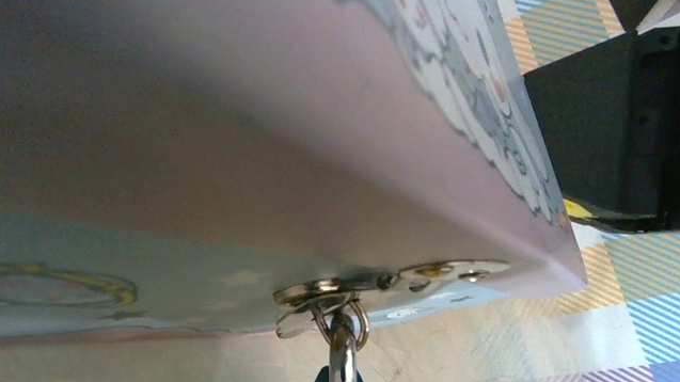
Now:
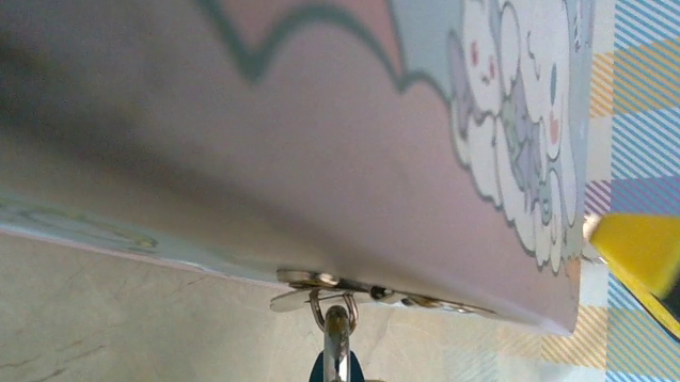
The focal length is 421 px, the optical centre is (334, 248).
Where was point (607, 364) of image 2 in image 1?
[625, 296]
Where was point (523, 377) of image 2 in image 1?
[549, 328]
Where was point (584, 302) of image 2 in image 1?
[583, 247]
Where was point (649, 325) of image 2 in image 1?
[649, 246]
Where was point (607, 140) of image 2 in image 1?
hidden
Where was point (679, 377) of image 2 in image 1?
out of view
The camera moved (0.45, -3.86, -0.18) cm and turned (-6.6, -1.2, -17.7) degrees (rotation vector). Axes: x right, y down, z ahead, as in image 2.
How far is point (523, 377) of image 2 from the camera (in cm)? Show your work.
Same point in image 1: (549, 328)
Lens distortion: small
Without the rotation = (549, 328) rotated by (6.6, 1.2, 17.7) degrees = (528, 342)
Parallax in y = 342 - 377 = -35 px
Pixels from centre = 342 - 248 = 94 px
Depth = (focal length * move down - pixels from centre * move ahead) / parallax = (421 * (-3.86) - 94 * (-0.18)) / (-35) = (-1625.06 - (-16.92)) / (-35) = -1608.14 / (-35) = 45.9 cm
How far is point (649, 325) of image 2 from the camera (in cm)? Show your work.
Same point in image 1: (649, 246)
Lens distortion: small
Without the rotation = (649, 246) rotated by (6.6, 1.2, 17.7) degrees = (654, 296)
Parallax in y = 296 - 325 = -29 px
Pixels from centre = 296 - 248 = 48 px
Depth = (focal length * move down - pixels from centre * move ahead) / parallax = (421 * (-3.86) - 48 * (-0.18)) / (-29) = (-1625.06 - (-8.64)) / (-29) = -1616.42 / (-29) = 55.7 cm
